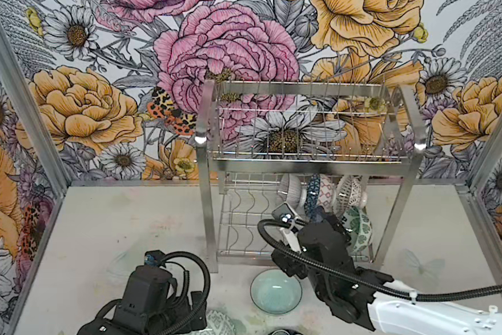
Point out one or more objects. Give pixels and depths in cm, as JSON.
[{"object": "blue geometric pattern bowl", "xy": [314, 185], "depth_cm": 114.4}]
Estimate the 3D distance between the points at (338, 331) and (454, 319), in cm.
45.1
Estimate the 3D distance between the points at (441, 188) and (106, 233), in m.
0.94
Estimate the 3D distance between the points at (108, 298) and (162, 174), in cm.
40.7
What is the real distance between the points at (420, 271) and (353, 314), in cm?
50.2
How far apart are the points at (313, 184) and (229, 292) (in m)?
0.37
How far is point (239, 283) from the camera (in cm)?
102.5
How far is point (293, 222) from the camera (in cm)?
71.7
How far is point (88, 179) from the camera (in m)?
1.26
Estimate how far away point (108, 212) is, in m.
1.15
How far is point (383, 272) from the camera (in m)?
0.64
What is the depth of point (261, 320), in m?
0.96
